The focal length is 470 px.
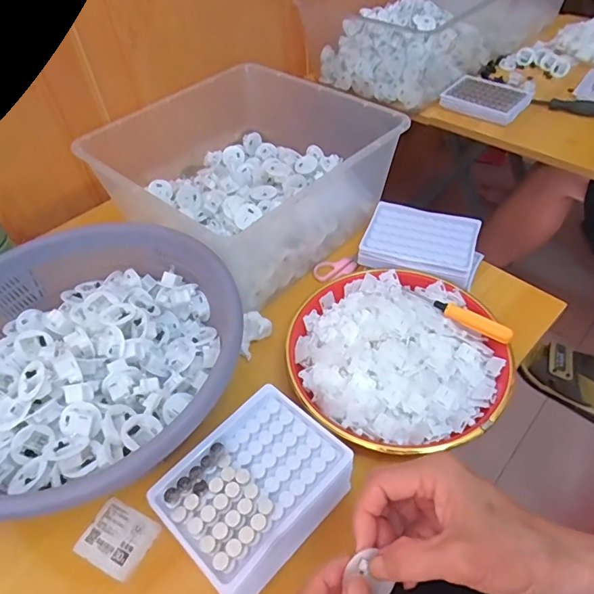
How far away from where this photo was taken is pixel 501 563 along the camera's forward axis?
0.239 m

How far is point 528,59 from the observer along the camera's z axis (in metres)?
0.906

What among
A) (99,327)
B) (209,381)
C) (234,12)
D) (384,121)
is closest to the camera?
(209,381)

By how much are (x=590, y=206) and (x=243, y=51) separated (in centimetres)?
65.4

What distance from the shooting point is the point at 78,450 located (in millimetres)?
370

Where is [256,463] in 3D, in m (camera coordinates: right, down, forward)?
(-0.031, 0.130, 0.368)

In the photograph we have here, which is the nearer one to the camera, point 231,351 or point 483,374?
point 231,351

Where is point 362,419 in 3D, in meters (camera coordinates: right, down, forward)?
(0.059, 0.109, 0.423)

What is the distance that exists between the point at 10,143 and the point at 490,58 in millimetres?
862

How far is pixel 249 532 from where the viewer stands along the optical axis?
0.327m

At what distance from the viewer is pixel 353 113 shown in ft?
2.023

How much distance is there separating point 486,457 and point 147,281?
833mm

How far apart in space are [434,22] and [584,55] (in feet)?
1.052

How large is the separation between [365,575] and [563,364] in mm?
878

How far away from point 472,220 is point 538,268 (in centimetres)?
63.5

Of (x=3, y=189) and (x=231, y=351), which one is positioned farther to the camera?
(x=3, y=189)

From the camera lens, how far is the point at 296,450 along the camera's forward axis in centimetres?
37.1

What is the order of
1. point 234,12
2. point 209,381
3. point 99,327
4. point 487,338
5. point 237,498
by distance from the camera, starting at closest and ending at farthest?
point 237,498 < point 209,381 < point 99,327 < point 487,338 < point 234,12

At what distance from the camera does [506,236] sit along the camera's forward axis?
933 millimetres

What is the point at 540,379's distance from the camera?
993 mm

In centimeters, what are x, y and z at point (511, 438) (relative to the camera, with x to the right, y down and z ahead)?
(45.2, 29.7, 99.4)

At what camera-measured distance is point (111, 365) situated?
413 mm
